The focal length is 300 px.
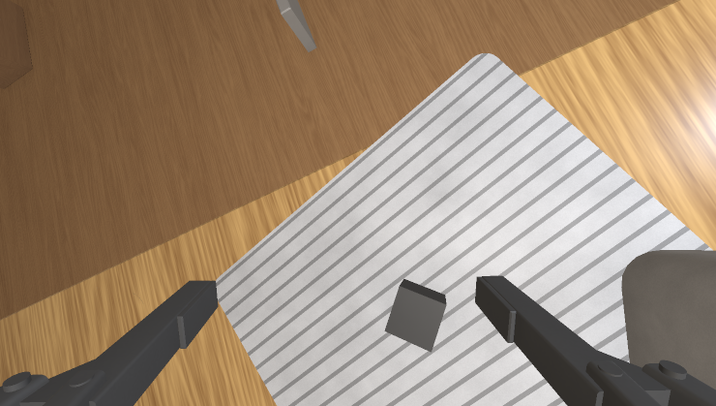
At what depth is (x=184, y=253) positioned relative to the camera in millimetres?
328

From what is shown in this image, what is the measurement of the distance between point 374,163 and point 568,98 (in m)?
0.165

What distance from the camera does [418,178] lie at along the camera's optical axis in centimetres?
27.1

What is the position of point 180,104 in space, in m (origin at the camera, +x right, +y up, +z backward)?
(-0.801, 0.446, -1.323)

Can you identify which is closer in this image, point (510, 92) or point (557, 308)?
point (557, 308)

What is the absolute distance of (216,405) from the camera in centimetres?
30.3

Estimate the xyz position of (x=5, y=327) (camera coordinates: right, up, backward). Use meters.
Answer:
(-0.461, -0.161, -0.386)

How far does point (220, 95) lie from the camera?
1.274 metres

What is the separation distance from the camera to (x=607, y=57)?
0.804 ft

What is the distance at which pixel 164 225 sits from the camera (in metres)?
1.287

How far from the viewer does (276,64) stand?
3.997ft

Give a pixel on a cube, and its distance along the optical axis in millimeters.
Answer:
[416, 314], 229 millimeters

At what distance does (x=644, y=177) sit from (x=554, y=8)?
105.1 cm

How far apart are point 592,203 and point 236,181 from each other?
1.193 m

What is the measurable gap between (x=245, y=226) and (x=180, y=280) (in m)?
0.097

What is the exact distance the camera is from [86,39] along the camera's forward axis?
1.512m
